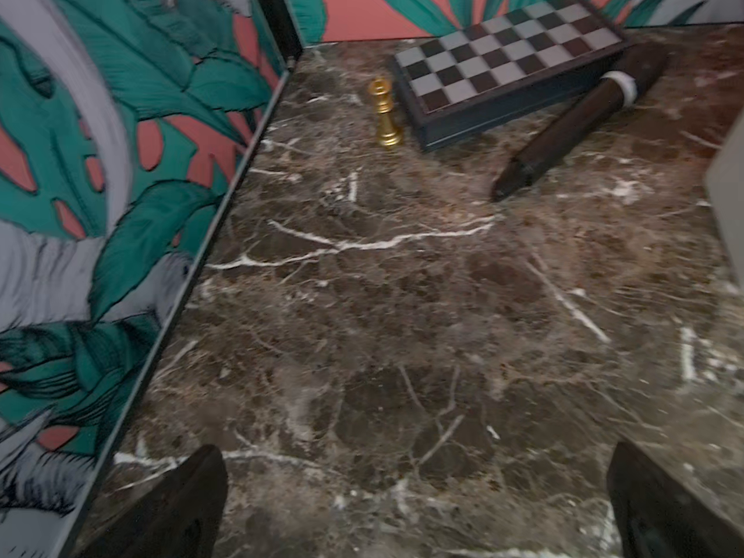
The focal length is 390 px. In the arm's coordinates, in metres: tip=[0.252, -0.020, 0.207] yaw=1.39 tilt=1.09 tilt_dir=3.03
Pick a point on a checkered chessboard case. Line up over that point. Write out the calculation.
Checkered chessboard case: pixel (482, 76)
Where the gripper would land: (448, 509)
Gap right in the picture ~ 0.057 m
Gap up in the picture ~ 0.364 m
Picture right, in the arm's axes = (cos(yaw), sin(yaw)) = (cos(1.39), sin(1.39)) = (0.180, 0.984)
Picture up, in the arm's axes = (-sin(yaw), cos(yaw)) = (-0.984, 0.180)
Move = gap right * picture right + gap up * picture up = 0.057 * (0.180, 0.984) + 0.364 * (-0.984, 0.180) = (-0.348, 0.122) m
Goal = tip + move = (0.252, -0.020) + (-0.348, 0.122) = (-0.096, 0.102) m
Length of the move = sqrt((-0.348)**2 + 0.122**2) = 0.369 m
Already lined up (within 0.02 m)? 0.369 >= 0.02, so no
